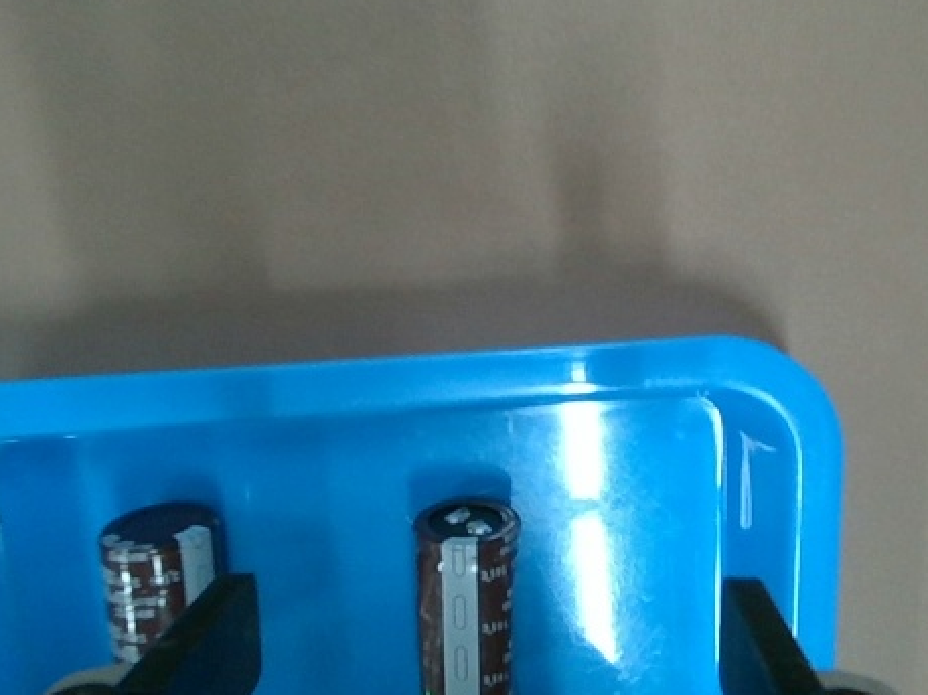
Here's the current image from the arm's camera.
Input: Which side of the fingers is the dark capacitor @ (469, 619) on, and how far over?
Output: 0.3 inches left
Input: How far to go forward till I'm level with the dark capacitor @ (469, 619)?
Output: 1.8 inches
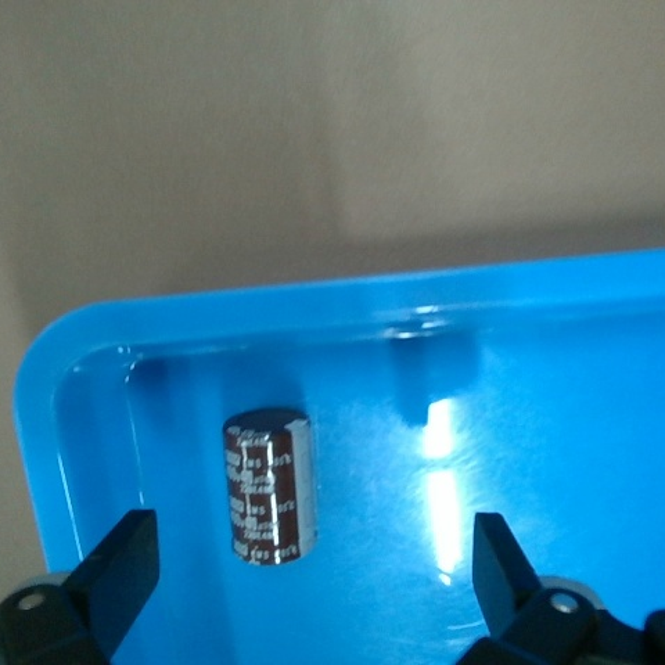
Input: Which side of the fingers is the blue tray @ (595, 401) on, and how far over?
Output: 4.0 inches right
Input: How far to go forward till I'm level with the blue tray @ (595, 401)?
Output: 1.4 inches
